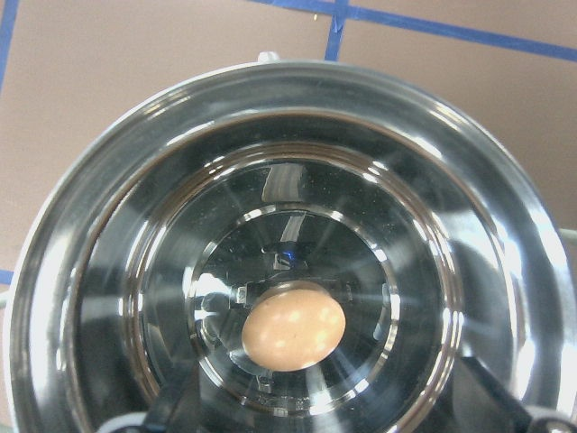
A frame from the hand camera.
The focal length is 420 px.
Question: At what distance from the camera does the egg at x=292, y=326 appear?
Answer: ~23.0 centimeters

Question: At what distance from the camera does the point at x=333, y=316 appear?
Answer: ~23.6 centimeters

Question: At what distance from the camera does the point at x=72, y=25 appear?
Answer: ~31.3 centimeters

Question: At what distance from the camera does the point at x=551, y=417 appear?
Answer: ~10.5 centimeters

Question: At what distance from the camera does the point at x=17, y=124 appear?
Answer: ~31.0 centimeters

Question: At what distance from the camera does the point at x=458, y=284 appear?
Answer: ~23.3 centimeters

